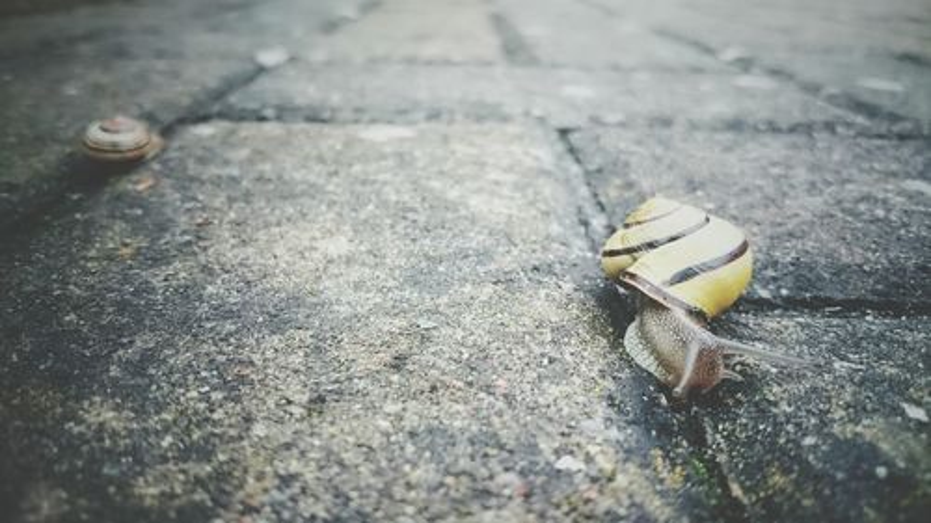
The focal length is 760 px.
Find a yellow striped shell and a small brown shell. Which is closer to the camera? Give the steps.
Yellow striped shell: at (680, 257), depth ≈ 12.3 cm
Small brown shell: at (120, 140), depth ≈ 15.4 cm
Compare the depths: 12.3 < 15.4
Closer: yellow striped shell
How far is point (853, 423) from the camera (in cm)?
10.1
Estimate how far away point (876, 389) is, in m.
0.106
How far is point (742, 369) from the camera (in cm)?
11.2
